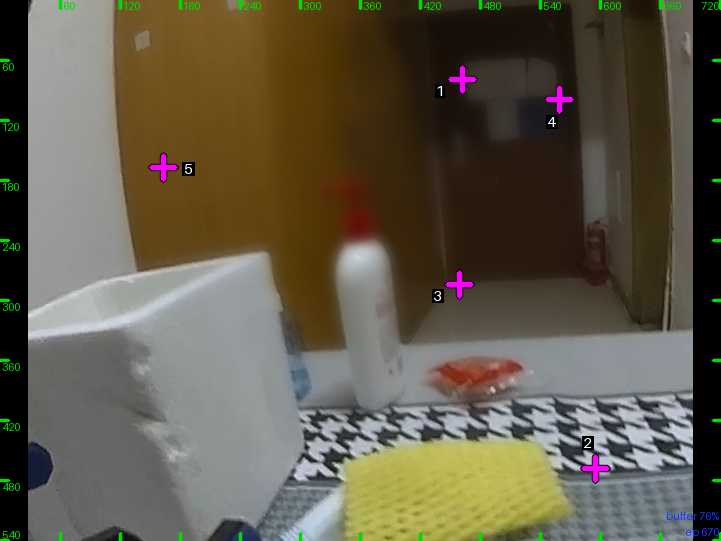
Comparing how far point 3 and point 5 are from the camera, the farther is point 3.
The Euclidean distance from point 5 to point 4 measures 2.89 meters.
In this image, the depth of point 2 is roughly 0.32 meters.
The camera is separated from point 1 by 3.75 meters.
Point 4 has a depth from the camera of 3.57 meters.
